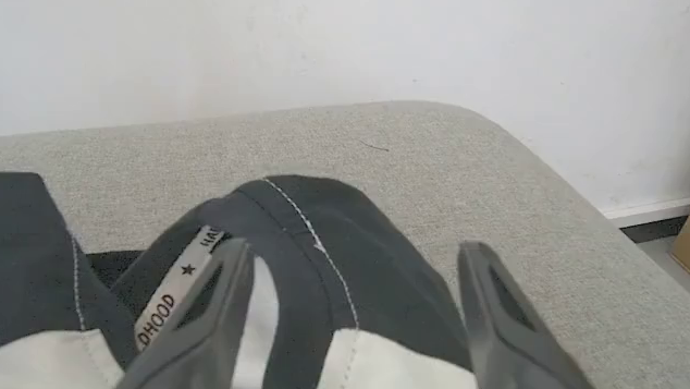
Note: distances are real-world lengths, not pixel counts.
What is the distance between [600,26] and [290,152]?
41.5 cm

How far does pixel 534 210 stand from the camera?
319mm

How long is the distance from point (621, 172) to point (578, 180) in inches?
2.74

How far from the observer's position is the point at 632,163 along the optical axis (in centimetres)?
71.8

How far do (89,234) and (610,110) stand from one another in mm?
602

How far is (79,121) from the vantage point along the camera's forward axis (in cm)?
48.3

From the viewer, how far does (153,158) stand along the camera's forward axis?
0.331 meters

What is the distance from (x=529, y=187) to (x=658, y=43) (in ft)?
1.306

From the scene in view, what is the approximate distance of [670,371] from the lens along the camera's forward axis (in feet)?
0.748

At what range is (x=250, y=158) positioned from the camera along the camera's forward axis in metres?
0.336

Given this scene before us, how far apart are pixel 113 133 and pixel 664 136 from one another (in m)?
0.674

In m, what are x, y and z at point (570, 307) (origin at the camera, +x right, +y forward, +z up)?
(0.106, 0.251, -0.054)

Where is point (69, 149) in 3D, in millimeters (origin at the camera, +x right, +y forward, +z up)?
(-172, 335, 28)

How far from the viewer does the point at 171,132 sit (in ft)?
1.189

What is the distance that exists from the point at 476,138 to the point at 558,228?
0.106 m

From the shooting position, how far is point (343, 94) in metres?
0.538

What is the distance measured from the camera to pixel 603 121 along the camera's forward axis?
25.80 inches

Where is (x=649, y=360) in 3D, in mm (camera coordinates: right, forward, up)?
(133, 232, -73)
